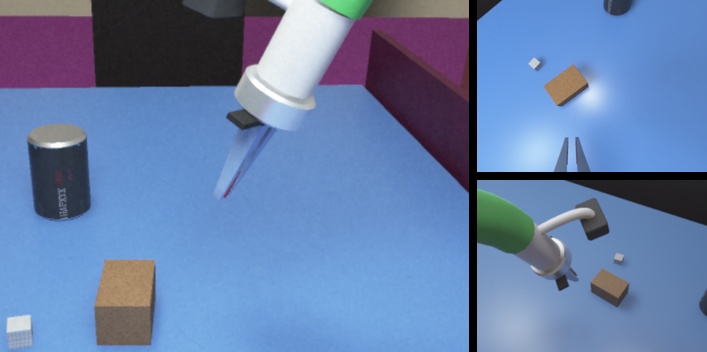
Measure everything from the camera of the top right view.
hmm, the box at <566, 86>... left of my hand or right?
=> left
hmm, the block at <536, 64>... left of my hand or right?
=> left
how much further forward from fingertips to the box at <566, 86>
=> 13.6 centimeters
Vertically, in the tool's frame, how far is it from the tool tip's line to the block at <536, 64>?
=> 7.9 centimeters up
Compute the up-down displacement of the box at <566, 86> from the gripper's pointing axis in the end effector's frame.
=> 3.5 centimeters up
